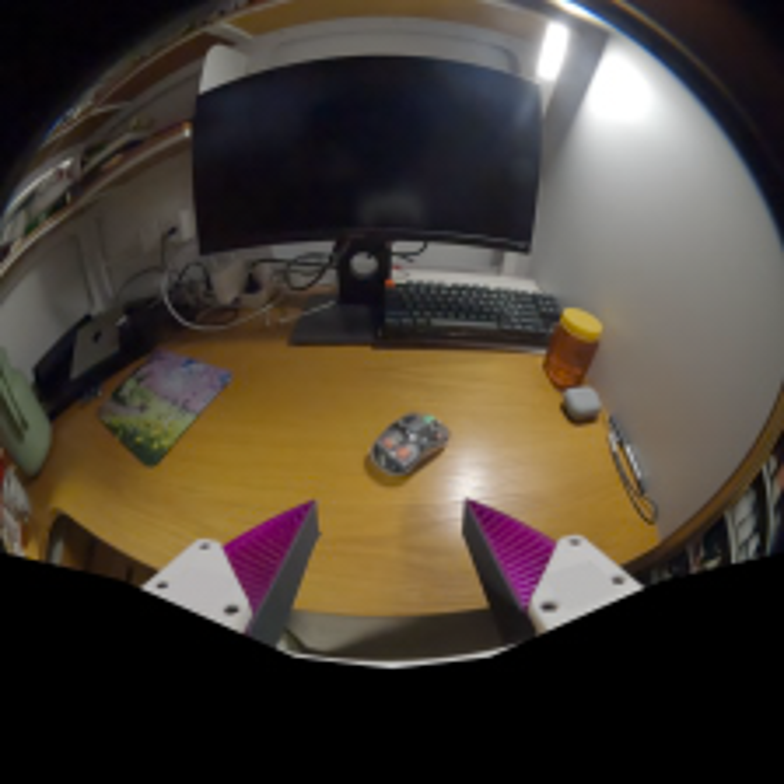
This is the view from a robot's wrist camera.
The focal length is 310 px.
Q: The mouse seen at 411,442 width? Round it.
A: about 2 in
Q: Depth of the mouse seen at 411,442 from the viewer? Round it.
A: about 14 in
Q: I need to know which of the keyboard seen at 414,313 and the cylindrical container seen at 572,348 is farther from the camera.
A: the keyboard
